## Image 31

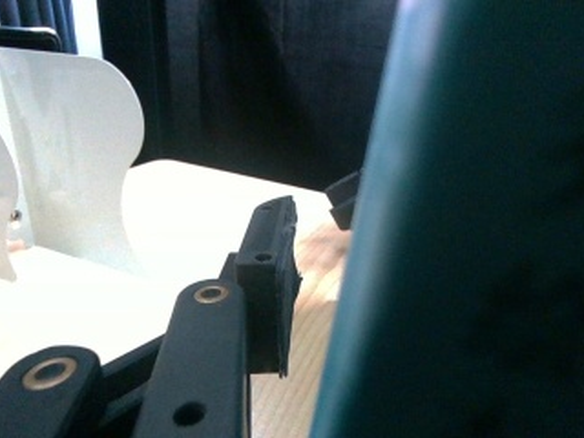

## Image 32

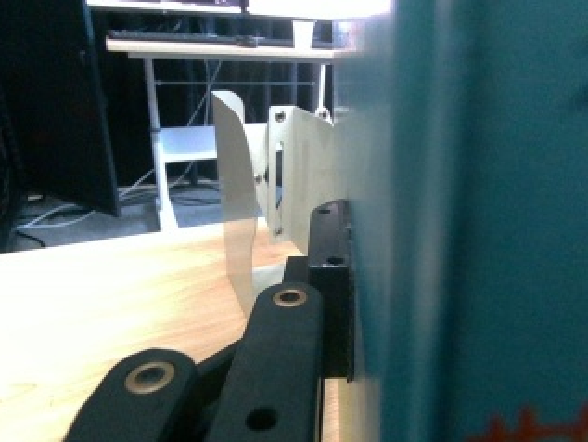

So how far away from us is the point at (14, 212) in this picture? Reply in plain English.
Around 1.65m.

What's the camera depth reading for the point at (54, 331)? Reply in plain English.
Approximately 0.32m.

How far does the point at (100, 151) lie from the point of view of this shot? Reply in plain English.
1.49m.

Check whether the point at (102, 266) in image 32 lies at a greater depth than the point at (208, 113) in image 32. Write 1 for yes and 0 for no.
0

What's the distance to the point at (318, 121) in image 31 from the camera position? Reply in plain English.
It's roughly 1.26m from the lens.

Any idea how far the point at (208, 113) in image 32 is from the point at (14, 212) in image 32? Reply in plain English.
It's about 0.91m.

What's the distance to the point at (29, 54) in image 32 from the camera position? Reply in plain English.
Somewhere near 1.49m.

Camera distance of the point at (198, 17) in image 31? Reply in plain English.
I'd say 1.34m.

